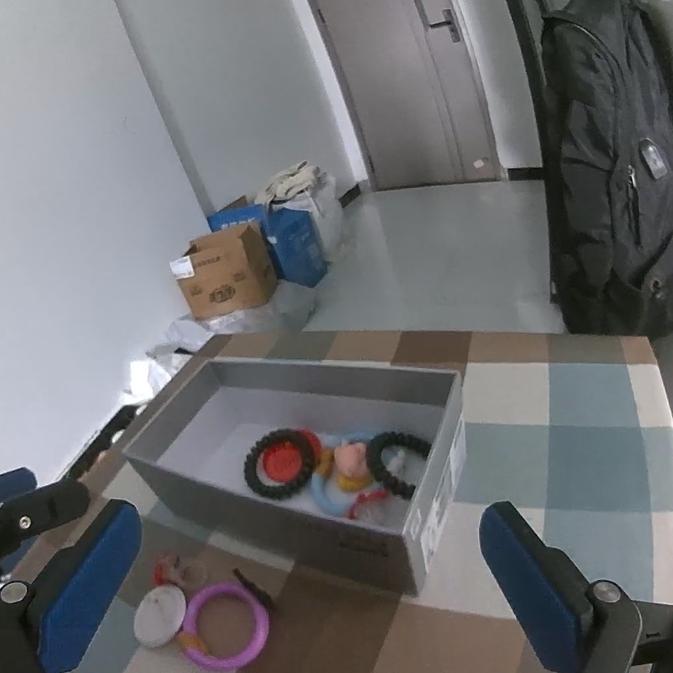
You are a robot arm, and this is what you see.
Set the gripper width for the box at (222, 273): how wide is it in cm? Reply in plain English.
That'd be about 28.7cm.

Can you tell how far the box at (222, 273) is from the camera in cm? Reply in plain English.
It's about 115.0cm away.

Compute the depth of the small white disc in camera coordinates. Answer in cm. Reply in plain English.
Estimated at 19.6cm.

